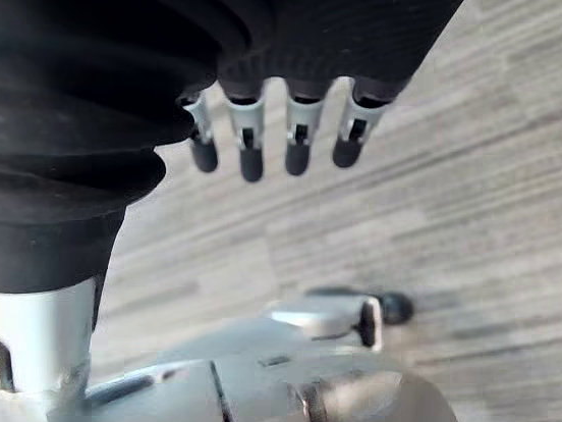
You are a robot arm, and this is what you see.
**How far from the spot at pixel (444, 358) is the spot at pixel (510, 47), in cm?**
Just about 52.9 cm.

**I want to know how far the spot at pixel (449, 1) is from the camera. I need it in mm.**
The depth is 62 mm.

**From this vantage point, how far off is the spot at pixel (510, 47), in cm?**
Maybe 52.3 cm.

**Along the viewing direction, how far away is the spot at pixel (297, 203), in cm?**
Roughly 61.8 cm.

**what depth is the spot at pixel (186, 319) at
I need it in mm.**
About 672 mm from the camera.

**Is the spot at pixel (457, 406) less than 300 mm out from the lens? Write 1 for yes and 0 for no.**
0

